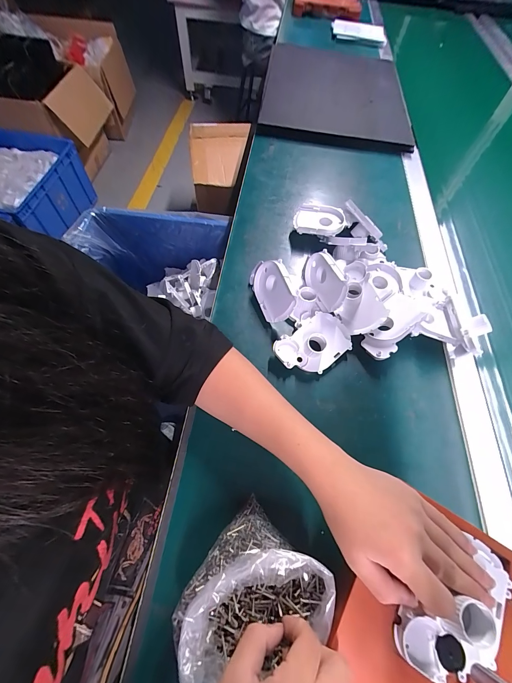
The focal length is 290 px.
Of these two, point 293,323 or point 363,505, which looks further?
point 293,323

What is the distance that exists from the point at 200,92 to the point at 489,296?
207.6cm

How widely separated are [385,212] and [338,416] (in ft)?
1.359

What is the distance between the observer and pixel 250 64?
1533 millimetres

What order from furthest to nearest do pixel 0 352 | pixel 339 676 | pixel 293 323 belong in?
pixel 293 323
pixel 339 676
pixel 0 352

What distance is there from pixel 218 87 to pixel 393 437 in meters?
2.334

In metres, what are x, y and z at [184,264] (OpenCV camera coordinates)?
(-0.202, -0.220, 0.839)

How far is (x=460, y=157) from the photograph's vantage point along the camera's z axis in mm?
1088

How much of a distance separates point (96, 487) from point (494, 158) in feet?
4.771

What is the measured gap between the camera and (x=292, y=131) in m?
0.663

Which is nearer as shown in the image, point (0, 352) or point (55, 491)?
point (0, 352)

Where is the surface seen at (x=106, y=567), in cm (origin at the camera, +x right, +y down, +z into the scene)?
(-10.6, 16.1, 20.4)

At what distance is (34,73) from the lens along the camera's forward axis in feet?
3.756

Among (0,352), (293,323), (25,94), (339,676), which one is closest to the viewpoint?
(0,352)

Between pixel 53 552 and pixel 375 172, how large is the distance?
0.775 meters

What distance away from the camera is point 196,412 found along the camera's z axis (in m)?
0.351

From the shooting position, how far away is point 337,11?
3.053ft

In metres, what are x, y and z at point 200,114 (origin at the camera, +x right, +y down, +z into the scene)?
(-0.356, -1.481, 1.918)

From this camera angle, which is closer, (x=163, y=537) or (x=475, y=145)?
(x=163, y=537)

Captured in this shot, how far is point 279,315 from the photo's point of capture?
40.4cm

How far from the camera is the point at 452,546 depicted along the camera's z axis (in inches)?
8.57

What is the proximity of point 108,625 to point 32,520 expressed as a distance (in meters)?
0.169

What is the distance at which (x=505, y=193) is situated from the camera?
105.6cm
